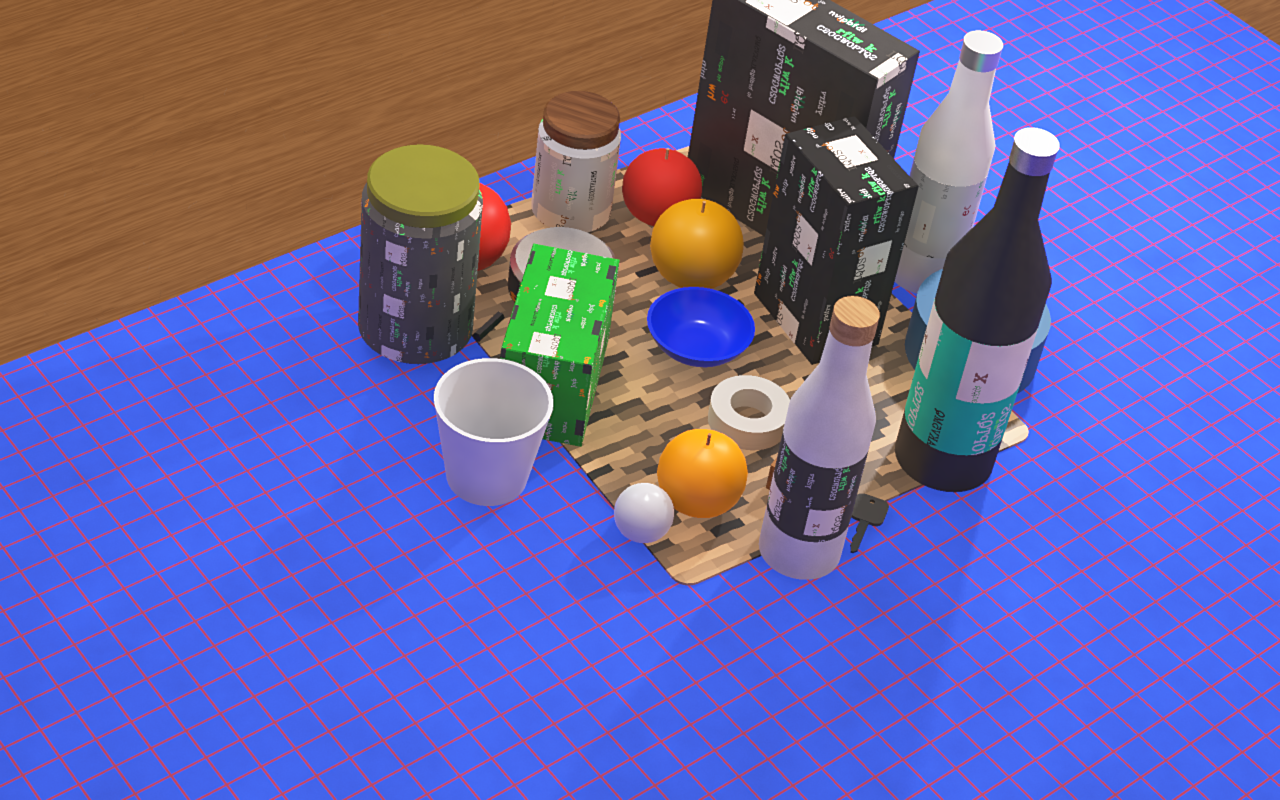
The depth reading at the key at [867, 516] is 163 cm.
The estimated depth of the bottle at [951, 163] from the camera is 173 cm.
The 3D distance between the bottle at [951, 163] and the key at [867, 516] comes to 30 cm.
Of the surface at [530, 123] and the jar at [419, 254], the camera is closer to the jar at [419, 254].
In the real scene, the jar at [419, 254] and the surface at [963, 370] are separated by 40 cm, point to point.
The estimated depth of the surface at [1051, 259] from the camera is 188 cm.
